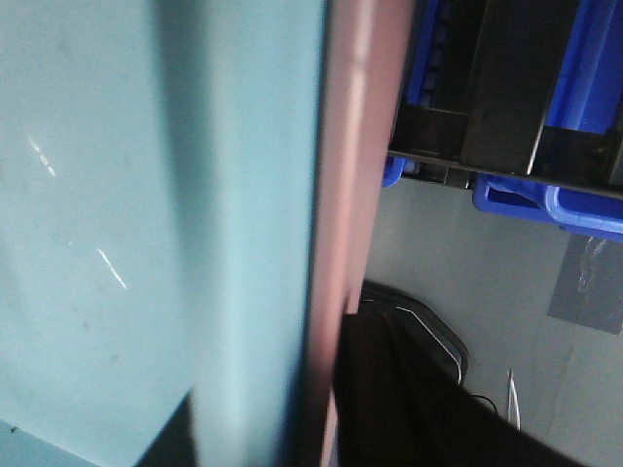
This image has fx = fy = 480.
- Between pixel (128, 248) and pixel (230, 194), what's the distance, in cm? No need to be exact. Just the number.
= 10
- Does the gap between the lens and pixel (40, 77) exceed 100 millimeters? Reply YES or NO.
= YES.
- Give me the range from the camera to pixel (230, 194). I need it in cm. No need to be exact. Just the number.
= 7
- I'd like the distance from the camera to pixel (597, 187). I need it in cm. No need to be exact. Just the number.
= 25
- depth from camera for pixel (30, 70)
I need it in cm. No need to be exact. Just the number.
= 14
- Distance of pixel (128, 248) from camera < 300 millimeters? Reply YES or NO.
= YES.
